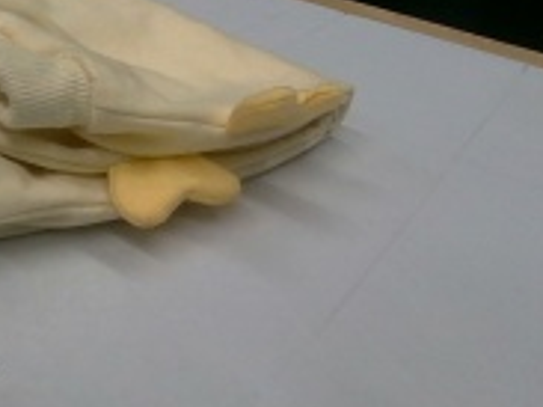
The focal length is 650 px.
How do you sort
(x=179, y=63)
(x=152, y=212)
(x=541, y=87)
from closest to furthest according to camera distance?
(x=152, y=212), (x=179, y=63), (x=541, y=87)

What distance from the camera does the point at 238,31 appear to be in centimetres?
39.2

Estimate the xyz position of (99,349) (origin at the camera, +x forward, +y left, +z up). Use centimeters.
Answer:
(16.7, 4.6, -3.9)

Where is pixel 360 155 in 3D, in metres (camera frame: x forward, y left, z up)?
(0.277, -0.037, 0.019)

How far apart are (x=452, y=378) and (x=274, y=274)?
0.061 m

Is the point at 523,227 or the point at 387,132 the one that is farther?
the point at 387,132

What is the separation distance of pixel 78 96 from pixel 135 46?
0.095 metres

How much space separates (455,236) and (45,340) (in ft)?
0.478

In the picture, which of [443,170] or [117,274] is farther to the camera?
[443,170]

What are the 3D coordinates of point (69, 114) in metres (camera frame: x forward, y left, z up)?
(0.183, 0.057, 0.025)

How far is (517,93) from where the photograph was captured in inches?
14.21

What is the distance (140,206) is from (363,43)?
246 millimetres

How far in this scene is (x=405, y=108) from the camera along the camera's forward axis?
32.5 centimetres

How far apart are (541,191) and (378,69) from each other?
126mm

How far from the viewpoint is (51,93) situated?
0.588 feet

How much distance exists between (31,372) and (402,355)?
10.0 cm

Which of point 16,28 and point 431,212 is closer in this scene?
point 16,28

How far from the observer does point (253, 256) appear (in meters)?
0.209

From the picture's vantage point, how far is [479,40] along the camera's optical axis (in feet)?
1.567

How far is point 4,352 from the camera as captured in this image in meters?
0.161

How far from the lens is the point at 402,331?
7.45 inches

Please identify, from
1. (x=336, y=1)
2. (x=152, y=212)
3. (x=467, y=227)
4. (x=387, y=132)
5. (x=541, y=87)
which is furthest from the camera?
(x=336, y=1)

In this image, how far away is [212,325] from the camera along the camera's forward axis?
7.08 inches
